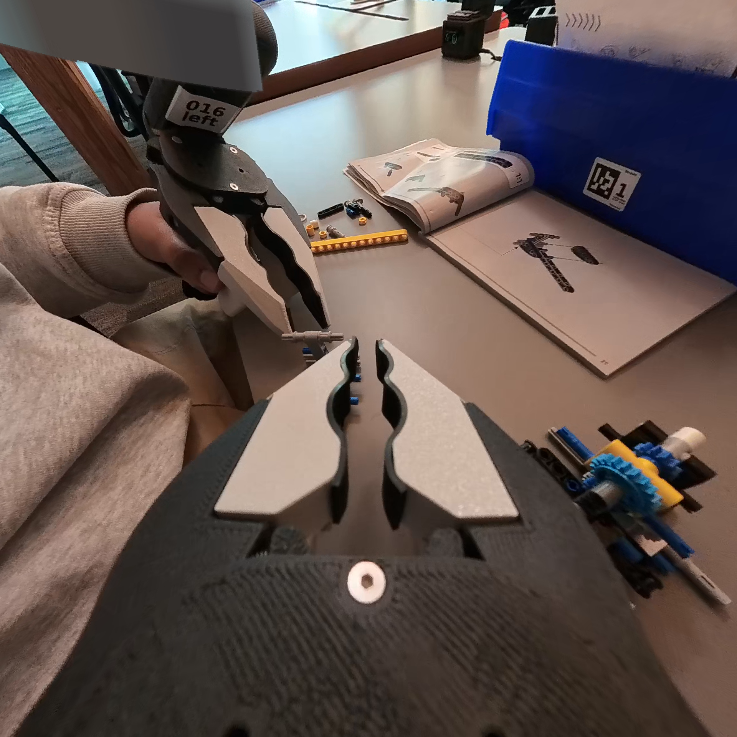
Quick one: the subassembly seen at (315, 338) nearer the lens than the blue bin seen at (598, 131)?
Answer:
Yes
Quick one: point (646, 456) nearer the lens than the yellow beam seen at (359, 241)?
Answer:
Yes
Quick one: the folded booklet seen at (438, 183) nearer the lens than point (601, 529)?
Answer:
No
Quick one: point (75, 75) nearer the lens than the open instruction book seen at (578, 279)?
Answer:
No
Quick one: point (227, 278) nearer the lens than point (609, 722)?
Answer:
No
